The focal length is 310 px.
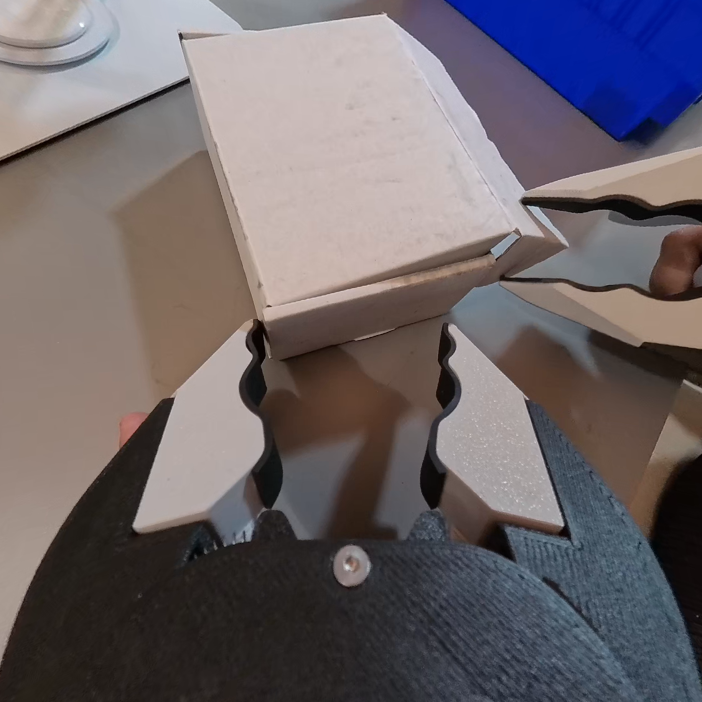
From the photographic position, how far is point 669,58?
21.8cm

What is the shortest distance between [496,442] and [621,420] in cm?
16.1

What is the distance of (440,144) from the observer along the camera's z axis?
13.9 cm

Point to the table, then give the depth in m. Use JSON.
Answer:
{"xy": [88, 266], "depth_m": 0.164}

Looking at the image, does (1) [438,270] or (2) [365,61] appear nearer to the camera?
(1) [438,270]

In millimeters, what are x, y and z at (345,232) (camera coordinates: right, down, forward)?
(-2, -47, 123)

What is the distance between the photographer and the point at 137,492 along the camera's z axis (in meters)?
0.07

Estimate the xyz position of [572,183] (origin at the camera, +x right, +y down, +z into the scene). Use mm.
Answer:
(98, -73, 135)

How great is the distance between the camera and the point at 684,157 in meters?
0.12

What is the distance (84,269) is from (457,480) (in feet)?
0.66

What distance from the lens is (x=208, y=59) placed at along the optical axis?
14.6 cm

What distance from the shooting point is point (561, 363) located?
0.607 ft

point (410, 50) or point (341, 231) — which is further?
point (410, 50)

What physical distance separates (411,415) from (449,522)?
9.1 centimetres

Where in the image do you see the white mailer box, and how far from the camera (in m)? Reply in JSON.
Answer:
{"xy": [347, 166], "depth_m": 0.133}

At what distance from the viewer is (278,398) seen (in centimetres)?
15.4

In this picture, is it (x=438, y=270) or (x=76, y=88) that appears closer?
(x=438, y=270)

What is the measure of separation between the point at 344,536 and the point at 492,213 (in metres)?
0.15

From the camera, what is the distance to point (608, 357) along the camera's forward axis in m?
0.19
